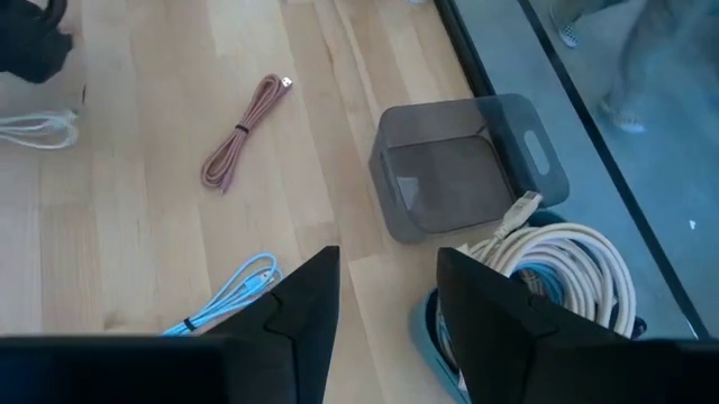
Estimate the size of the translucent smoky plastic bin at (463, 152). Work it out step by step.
True size ≈ 20.9 cm
Edges: (375, 183), (546, 137)
Size in the image = √((546 - 375)² + (183 - 137)²) = 177 px
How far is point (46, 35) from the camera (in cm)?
30.7
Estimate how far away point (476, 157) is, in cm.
47.8
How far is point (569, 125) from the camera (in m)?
1.670
